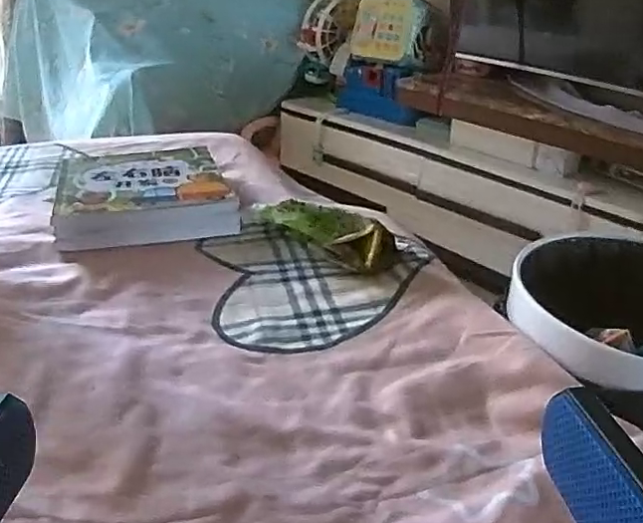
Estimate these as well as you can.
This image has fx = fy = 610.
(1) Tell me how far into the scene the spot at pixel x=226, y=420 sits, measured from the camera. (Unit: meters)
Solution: ~0.312 meters
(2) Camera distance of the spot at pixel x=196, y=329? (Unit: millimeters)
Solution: ~391 millimeters
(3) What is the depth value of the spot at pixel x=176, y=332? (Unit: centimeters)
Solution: ~38.7 centimeters
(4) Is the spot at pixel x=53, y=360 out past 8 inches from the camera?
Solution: yes
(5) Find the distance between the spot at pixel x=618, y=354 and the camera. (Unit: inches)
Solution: ~12.5 inches
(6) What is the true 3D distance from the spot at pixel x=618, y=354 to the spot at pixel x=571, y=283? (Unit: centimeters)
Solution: ~16.9 centimeters
